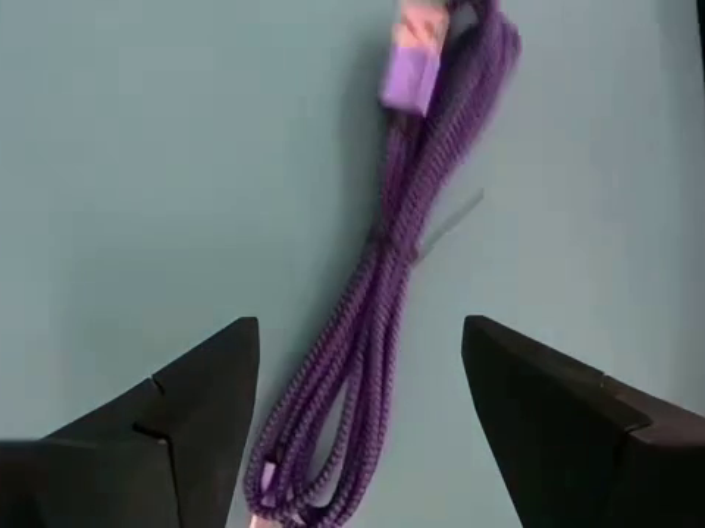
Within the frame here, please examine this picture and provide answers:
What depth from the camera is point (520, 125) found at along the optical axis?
0.16 metres

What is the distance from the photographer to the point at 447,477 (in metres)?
0.16

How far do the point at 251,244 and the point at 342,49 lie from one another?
0.215 ft

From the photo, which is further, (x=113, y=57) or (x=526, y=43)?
(x=526, y=43)

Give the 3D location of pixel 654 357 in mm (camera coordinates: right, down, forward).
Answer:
(108, 34, 174)

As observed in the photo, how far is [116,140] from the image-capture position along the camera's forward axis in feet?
0.43

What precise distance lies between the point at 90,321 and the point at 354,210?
8.6cm

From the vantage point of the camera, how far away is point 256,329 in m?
0.10

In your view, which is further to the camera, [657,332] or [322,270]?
[657,332]

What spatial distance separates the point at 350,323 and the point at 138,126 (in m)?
0.09

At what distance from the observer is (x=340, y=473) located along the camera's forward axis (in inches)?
6.06

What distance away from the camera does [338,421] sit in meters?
0.15

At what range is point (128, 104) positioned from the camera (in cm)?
13.2

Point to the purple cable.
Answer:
(391, 279)

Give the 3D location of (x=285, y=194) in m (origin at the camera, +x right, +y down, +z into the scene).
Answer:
(-0.021, -0.021, 0.143)

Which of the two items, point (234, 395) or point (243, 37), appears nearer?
point (234, 395)

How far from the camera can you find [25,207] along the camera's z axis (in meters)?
0.13

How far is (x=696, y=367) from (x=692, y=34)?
0.12m
